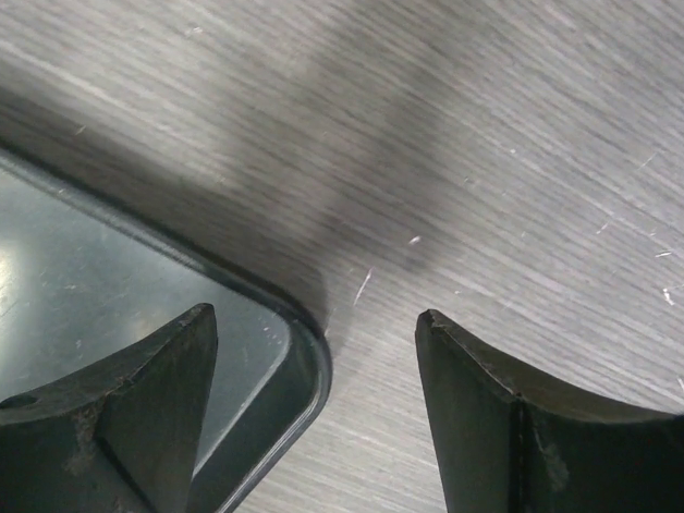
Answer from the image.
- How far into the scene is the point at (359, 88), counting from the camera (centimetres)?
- 14.0 centimetres
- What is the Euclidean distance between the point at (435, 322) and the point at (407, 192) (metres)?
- 0.047 metres
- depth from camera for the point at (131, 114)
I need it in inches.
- 5.6 inches
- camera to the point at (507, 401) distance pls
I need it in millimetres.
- 78 millimetres
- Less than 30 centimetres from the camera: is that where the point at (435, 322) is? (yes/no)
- yes
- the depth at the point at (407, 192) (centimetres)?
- 15.5 centimetres
